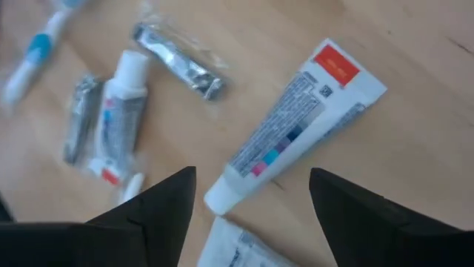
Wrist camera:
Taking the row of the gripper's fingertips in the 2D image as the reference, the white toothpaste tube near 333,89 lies above it.
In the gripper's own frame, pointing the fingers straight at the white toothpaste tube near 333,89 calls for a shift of 3.6 cm right and 3.6 cm up.
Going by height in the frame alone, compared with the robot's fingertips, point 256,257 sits lower.
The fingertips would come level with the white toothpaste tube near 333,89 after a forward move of 1.9 cm.
